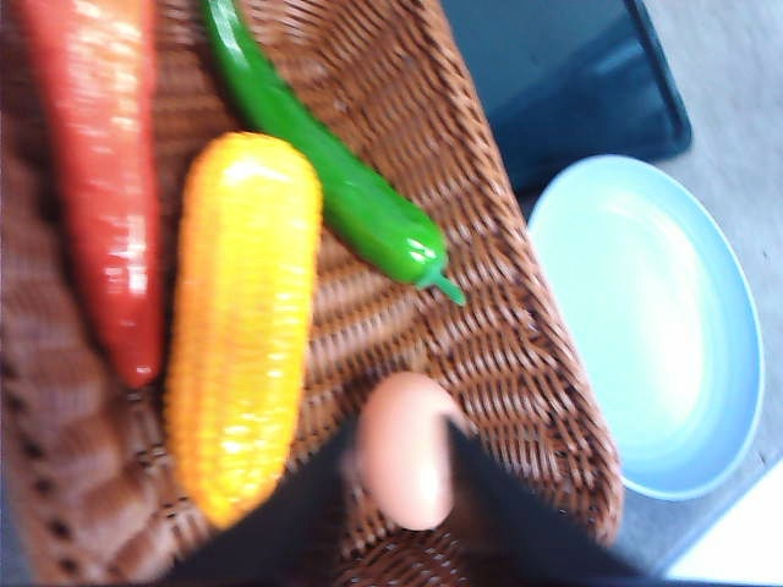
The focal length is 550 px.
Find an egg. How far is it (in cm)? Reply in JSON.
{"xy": [405, 450], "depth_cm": 20.5}
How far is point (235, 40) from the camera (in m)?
0.221
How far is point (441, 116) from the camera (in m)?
0.246
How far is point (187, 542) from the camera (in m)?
0.202
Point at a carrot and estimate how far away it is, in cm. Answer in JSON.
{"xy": [105, 184], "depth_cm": 18.3}
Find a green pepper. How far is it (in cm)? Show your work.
Location: (341, 184)
Edges: (206, 28), (445, 295)
Apparent size = √((445 − 206)² + (295 − 28)²) = 358 px
True size ≈ 14.5 cm
Depth = focal length × true size / apparent size = 550 × 14.5 / 358 = 22.3 cm
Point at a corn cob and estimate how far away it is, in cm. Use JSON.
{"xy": [240, 323], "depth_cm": 18.0}
